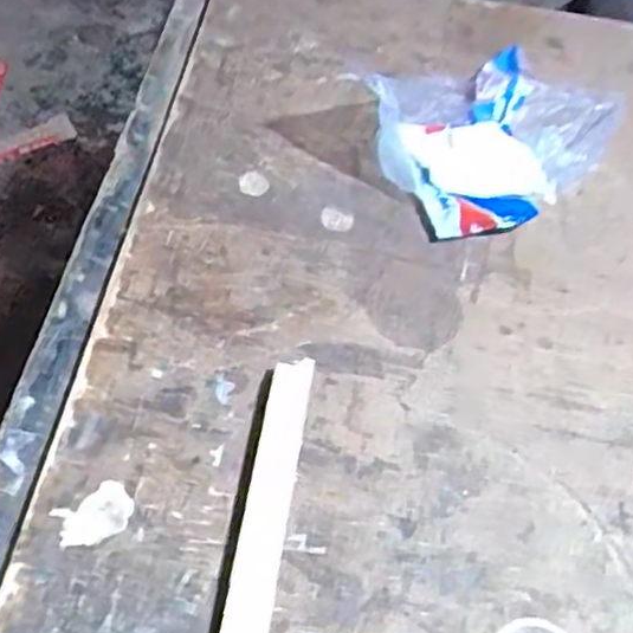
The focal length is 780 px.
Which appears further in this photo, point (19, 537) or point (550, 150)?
point (550, 150)

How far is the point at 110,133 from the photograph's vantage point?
1.944 m

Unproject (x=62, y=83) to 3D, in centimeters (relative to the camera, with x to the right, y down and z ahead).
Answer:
(-67.3, -61.6, 204.3)

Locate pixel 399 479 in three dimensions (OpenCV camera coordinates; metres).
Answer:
(0.074, 0.147, 0.699)

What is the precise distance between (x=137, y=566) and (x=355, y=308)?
0.331 metres

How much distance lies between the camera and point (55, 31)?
211.2 centimetres

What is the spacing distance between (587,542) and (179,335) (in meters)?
0.419

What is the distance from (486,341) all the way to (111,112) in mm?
1484

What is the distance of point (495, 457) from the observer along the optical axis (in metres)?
0.717

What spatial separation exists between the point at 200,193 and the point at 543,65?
502 millimetres

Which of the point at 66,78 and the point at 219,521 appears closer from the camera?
the point at 219,521

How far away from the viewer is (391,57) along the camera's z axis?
1.041 meters

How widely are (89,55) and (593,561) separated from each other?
1900 millimetres

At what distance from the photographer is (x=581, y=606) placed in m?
0.649

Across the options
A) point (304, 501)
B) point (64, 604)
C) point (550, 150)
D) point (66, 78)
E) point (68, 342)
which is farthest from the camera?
point (66, 78)

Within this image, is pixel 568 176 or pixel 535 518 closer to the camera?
pixel 535 518

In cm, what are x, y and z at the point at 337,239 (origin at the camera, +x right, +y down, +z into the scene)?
(2.3, -8.3, 84.3)

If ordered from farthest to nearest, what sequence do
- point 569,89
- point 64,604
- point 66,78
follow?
point 66,78
point 569,89
point 64,604

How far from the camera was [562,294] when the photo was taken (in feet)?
2.745

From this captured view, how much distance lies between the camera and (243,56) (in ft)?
3.285

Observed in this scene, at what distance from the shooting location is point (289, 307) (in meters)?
0.791

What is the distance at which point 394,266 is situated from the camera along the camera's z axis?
2.741 feet

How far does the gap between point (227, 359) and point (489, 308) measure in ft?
0.914
